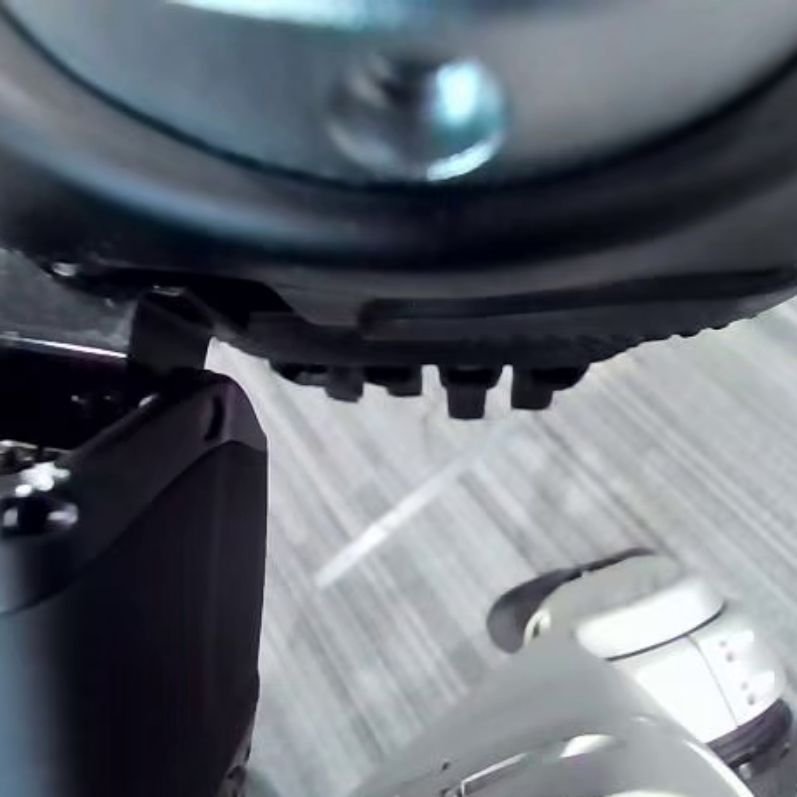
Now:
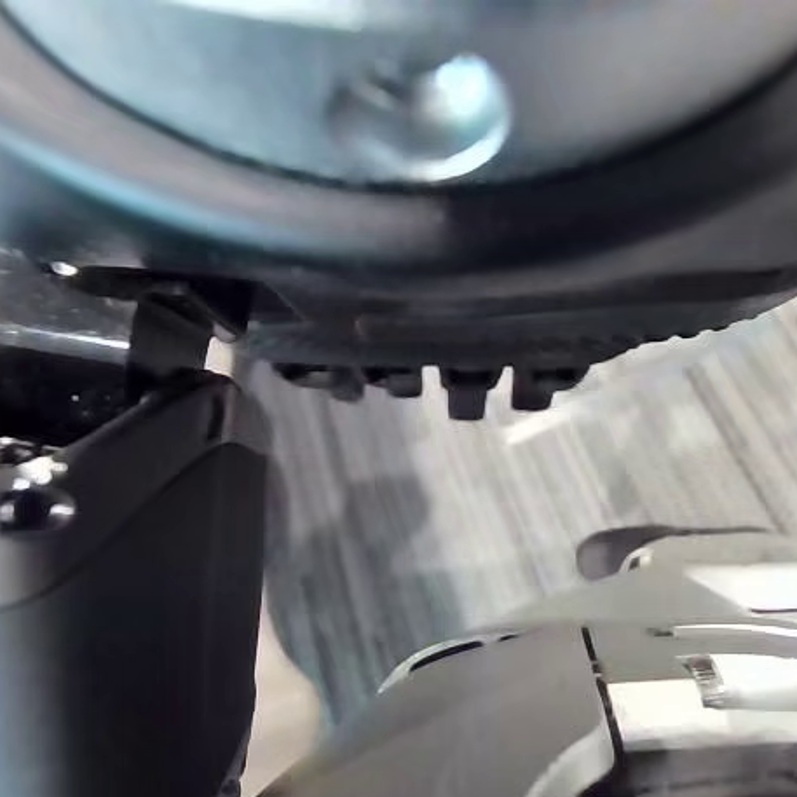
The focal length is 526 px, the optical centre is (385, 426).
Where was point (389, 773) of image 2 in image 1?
out of view
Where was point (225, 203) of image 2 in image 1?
moved
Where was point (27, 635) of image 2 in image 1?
on the gripper
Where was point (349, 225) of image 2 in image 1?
moved
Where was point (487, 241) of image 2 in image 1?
on the gripper
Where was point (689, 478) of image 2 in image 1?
[486, 550]
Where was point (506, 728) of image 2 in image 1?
out of view
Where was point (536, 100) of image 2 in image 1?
moved
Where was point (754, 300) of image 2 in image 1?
on the gripper
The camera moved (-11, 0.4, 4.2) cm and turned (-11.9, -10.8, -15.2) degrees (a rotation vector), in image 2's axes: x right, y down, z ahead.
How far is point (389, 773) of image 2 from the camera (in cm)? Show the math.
Same point in image 1: out of view, so can't triangulate
Depth ≈ 6.2 cm
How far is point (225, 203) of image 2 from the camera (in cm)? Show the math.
Same point in image 1: it moved, so can't triangulate
Depth ≈ 5.0 cm
